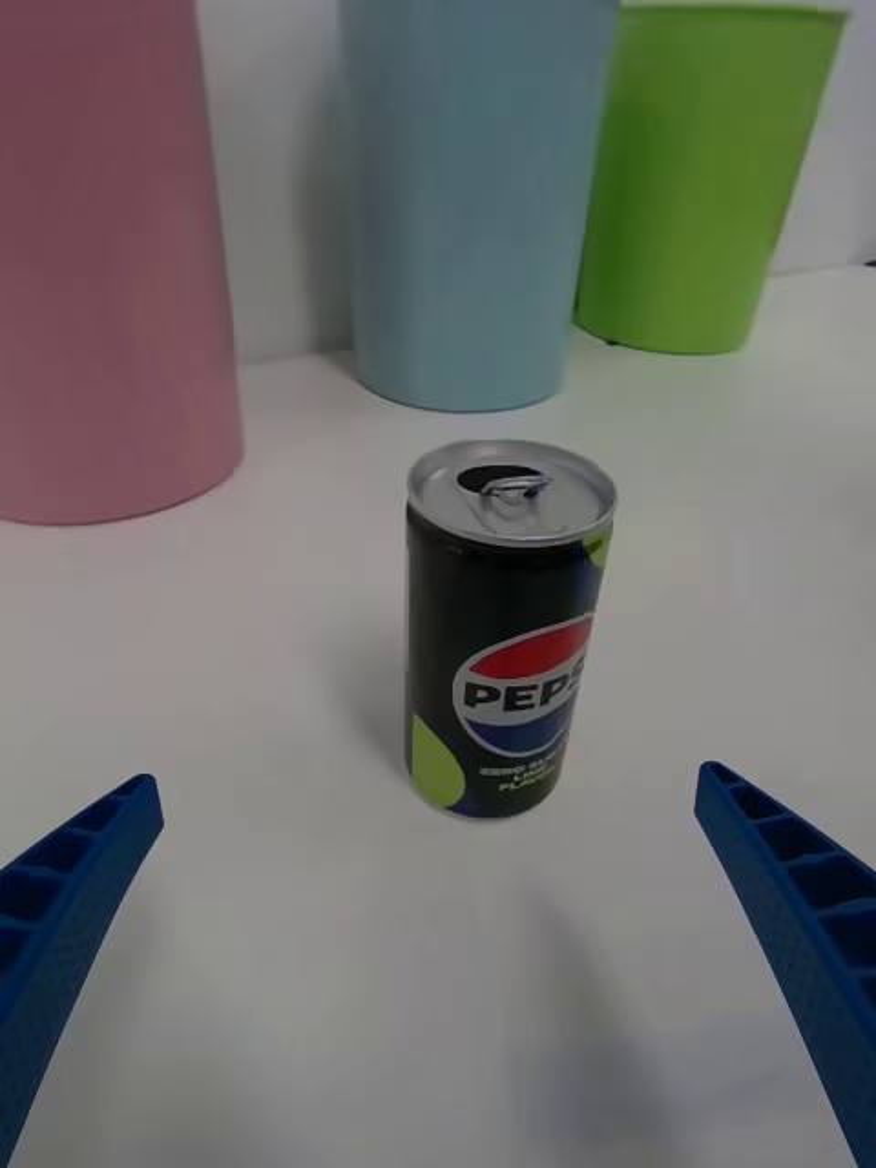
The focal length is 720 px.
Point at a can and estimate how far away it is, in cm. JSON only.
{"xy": [508, 632], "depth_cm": 17.3}
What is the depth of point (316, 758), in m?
0.238
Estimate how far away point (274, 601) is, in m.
0.310
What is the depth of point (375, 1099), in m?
0.157
